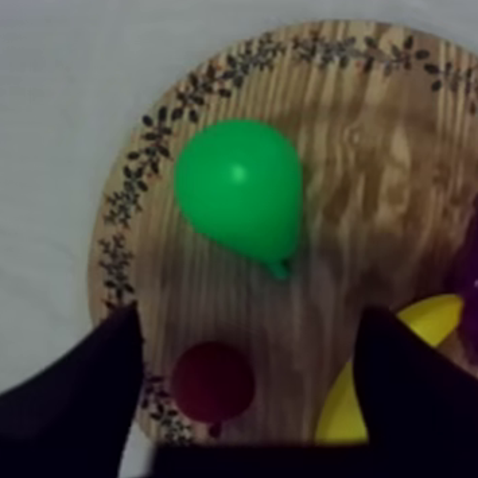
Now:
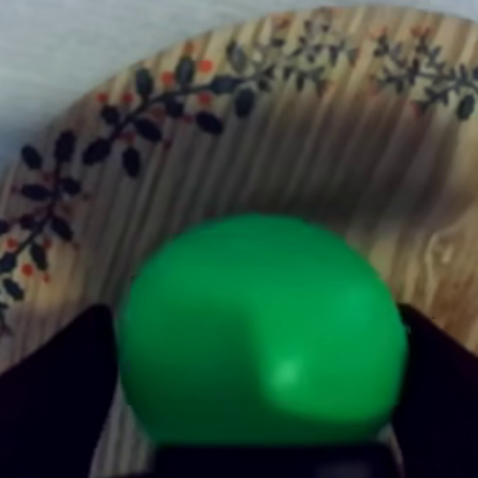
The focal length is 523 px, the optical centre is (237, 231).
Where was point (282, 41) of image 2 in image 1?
[250, 51]
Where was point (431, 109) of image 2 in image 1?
[326, 66]
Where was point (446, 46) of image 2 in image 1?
[327, 35]
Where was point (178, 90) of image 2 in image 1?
[209, 81]
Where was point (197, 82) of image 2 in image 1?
[216, 76]
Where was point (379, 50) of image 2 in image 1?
[294, 45]
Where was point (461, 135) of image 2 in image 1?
[344, 75]
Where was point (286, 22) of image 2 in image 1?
[250, 42]
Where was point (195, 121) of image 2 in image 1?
[218, 93]
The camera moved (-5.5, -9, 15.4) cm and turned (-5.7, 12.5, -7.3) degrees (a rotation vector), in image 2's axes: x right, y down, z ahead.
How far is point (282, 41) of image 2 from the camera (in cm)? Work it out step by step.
Same point in image 1: (250, 51)
Lens distortion: too large to triangulate
Depth ≈ 13.9 cm
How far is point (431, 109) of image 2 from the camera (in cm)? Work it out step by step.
Same point in image 1: (326, 66)
Lens distortion: too large to triangulate
Depth ≈ 14.5 cm
